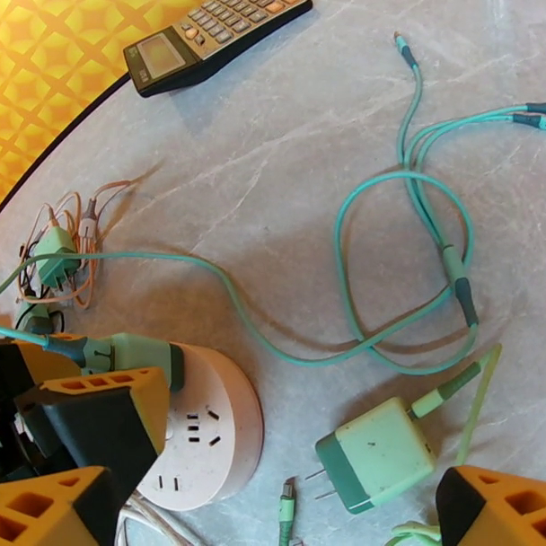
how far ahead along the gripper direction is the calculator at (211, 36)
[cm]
~31.5 centimeters
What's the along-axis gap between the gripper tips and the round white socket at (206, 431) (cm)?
~7.5 centimeters
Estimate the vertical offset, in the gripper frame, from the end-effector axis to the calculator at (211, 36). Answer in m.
Up by 0.170 meters
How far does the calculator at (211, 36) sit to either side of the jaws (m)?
Left by 0.064 meters
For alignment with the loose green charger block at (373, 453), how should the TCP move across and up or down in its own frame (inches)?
Right by 1.5 inches; down by 1.7 inches
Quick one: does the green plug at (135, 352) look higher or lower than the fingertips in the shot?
Higher
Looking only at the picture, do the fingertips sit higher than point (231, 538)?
Yep
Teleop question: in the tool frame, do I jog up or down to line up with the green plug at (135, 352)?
Down
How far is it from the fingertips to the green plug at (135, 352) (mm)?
~115 millimeters
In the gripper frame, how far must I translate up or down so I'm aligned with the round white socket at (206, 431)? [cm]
Down by 6.4 centimeters
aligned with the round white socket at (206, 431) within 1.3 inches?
Nope
